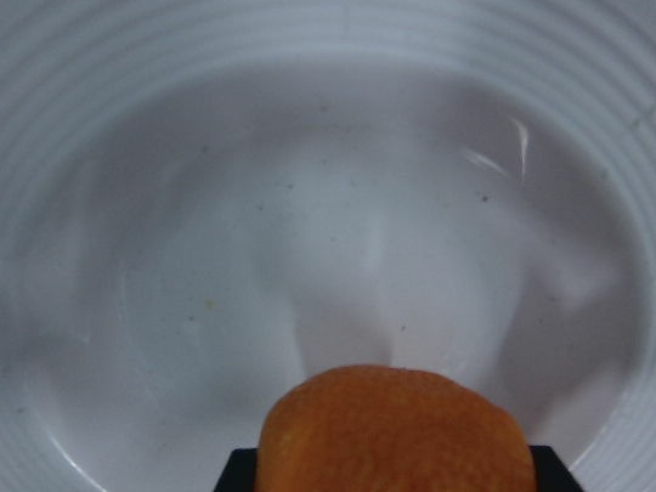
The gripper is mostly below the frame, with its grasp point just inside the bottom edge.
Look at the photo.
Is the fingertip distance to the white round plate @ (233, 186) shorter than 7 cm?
nope
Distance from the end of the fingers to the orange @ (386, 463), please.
Close to 5.1 cm.
